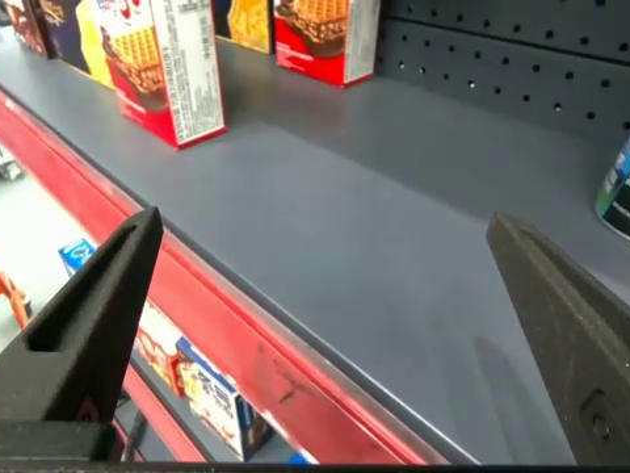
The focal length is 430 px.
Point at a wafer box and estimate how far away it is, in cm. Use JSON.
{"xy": [327, 28], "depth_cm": 41.5}
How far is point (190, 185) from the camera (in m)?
0.303
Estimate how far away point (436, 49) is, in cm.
40.8
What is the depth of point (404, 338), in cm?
21.1
